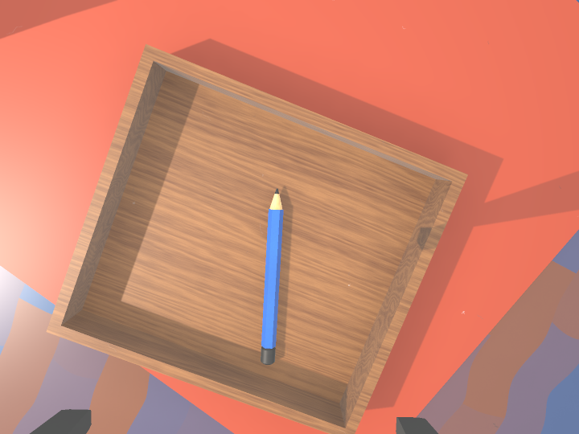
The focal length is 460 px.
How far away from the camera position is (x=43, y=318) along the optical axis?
0.25 meters

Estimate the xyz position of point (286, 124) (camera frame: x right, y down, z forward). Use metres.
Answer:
(-0.001, -0.046, 0.232)

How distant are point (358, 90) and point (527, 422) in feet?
0.67

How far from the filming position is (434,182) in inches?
9.29

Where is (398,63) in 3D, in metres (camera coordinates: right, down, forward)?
(0.055, -0.077, 0.232)

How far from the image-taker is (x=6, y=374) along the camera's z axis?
0.819 feet

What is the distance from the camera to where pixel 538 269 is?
24.7 centimetres

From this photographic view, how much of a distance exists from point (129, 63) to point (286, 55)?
7.8 cm

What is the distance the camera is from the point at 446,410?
0.842 ft

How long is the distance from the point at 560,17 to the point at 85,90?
0.24 m

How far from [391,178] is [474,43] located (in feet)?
0.26

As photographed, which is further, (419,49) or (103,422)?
(103,422)

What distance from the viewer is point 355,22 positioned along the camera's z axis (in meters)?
0.23

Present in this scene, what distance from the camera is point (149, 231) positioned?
23.7 cm

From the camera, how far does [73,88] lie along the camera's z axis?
0.757ft

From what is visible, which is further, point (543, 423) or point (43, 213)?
point (543, 423)

